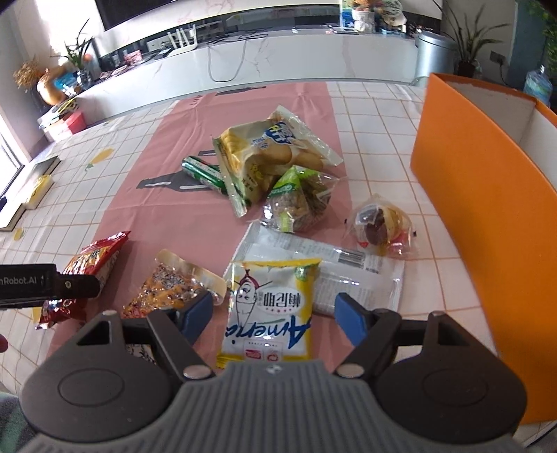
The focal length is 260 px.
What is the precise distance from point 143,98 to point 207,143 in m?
1.69

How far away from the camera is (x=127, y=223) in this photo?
0.880 ft

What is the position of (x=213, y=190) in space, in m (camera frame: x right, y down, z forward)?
(-0.067, -0.049, 0.278)

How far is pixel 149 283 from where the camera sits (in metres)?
0.21

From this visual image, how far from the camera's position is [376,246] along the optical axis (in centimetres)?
19.4

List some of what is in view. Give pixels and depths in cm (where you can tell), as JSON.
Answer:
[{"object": "green roll", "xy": [205, 173], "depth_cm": 26.9}, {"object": "small wrapped cake", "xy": [379, 223], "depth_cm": 18.8}, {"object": "orange box", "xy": [487, 209], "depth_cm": 14.9}, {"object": "green nut bag", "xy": [299, 202], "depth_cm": 20.0}, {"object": "clear packet", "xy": [348, 268]}, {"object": "big yellow biscuit bag", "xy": [265, 153], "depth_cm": 23.3}]

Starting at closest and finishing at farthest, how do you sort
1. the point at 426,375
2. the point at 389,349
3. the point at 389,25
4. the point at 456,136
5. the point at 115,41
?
the point at 426,375, the point at 389,349, the point at 456,136, the point at 389,25, the point at 115,41

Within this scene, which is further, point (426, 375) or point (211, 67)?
point (211, 67)

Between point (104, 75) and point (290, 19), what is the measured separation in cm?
145.0

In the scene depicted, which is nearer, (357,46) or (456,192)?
(456,192)

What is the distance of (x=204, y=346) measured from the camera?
0.18 meters

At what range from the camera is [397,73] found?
132.2 cm

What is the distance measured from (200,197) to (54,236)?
247mm

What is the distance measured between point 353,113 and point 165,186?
284 millimetres

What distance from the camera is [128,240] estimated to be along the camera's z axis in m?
0.25

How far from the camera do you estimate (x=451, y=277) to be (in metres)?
0.18

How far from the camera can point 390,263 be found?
0.647 feet

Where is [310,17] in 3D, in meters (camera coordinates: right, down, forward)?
(0.240, -1.486, 1.316)
